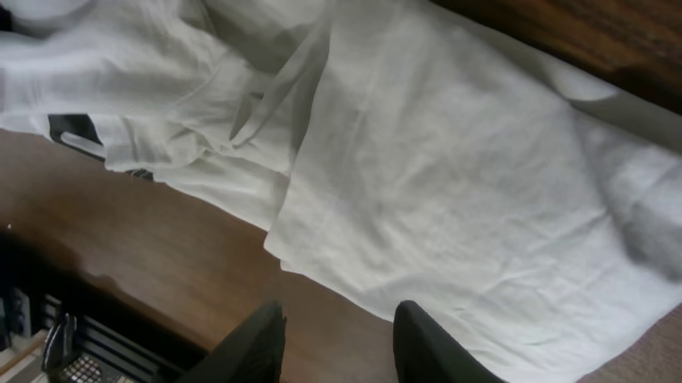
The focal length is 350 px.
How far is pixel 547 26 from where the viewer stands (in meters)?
0.153

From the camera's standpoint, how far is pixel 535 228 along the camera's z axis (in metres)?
0.145

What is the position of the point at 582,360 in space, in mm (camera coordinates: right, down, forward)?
(118, 82, 165)

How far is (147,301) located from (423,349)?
0.304m

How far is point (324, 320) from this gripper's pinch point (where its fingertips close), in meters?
0.172

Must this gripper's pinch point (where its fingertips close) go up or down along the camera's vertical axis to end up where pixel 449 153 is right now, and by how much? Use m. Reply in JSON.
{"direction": "up", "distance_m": 0.051}

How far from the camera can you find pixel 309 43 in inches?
6.94

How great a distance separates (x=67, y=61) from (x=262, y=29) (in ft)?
0.364

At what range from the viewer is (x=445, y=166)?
15.1 centimetres

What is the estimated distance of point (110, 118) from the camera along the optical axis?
8.05 inches

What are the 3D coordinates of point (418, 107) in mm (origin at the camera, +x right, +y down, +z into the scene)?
(34, -35, 147)

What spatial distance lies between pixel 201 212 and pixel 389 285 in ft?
0.468

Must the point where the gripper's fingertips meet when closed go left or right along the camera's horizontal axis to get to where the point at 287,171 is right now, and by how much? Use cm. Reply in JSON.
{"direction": "left", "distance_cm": 2.5}

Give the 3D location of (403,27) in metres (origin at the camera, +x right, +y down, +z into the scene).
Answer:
(0.027, -0.066, 0.140)

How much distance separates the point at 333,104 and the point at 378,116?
0.021m

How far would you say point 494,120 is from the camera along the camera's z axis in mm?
139

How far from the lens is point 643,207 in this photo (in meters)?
0.139

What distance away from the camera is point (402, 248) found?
17.3 cm

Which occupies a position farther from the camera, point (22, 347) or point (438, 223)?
point (22, 347)

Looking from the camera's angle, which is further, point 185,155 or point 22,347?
point 22,347

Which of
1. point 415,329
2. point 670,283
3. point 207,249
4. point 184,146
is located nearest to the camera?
point 415,329

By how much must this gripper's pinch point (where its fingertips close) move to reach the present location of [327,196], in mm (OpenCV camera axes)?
(-5, -32, 78)

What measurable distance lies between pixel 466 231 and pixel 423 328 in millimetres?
94

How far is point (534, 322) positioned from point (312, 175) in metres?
0.126

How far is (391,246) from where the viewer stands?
0.175 meters

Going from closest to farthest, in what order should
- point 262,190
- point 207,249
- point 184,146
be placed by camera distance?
point 184,146, point 262,190, point 207,249

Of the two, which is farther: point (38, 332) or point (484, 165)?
point (38, 332)
